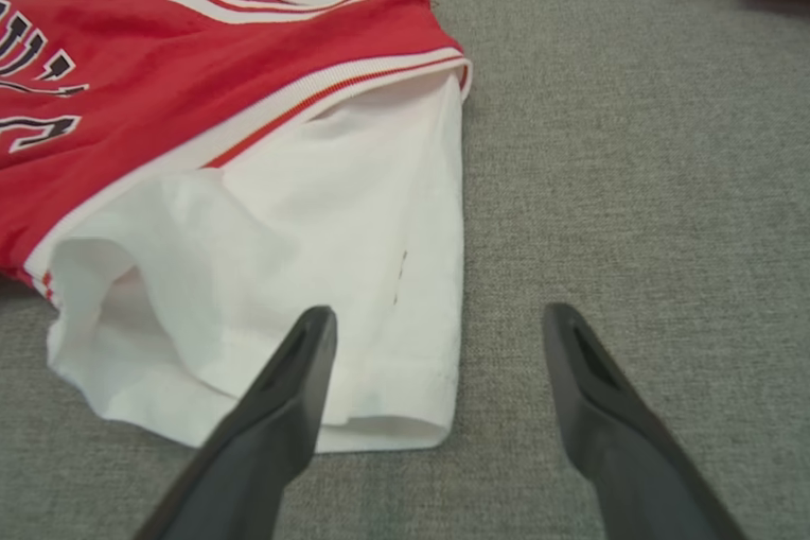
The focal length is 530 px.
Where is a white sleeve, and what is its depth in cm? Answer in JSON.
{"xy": [191, 267], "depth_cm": 14.0}
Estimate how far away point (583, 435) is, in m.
0.083
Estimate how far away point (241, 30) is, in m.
0.219
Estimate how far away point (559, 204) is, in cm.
16.1
